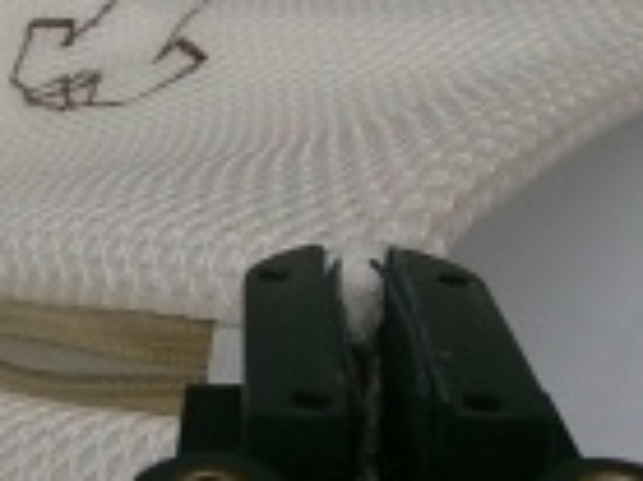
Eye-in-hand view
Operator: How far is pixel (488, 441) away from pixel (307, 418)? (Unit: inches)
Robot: Close to 0.5 inches.
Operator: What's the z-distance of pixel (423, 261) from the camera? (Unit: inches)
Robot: The depth is 4.0 inches.
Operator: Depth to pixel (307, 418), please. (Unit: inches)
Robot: I'd estimate 3.0 inches.
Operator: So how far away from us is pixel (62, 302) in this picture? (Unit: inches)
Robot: Somewhere near 6.2 inches.
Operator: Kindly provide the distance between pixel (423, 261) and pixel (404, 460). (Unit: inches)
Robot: I get 0.9 inches.
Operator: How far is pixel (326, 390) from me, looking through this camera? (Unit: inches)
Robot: It's 3.1 inches away.
